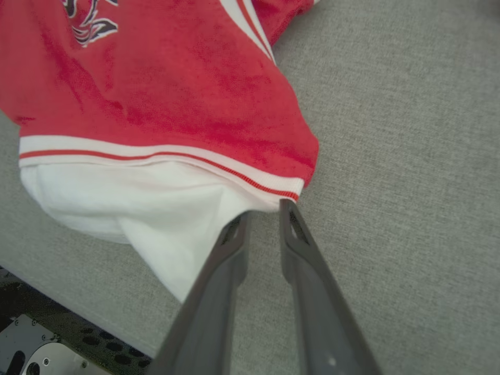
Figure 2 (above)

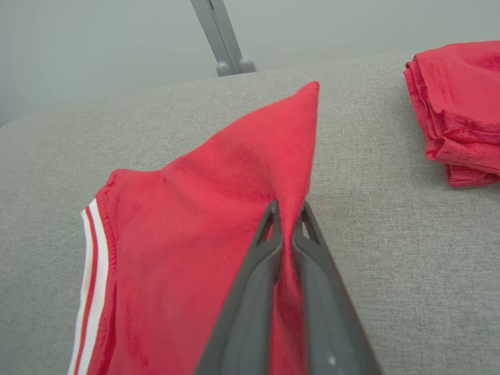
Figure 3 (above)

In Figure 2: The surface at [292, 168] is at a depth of 4.9 inches.
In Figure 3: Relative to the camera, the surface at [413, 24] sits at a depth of 21.3 inches.
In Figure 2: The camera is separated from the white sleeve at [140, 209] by 4.9 inches.
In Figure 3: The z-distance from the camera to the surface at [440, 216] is 6.8 inches.
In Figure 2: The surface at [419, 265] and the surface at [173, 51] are 6.3 inches apart.
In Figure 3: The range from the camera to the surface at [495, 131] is 5.8 inches.
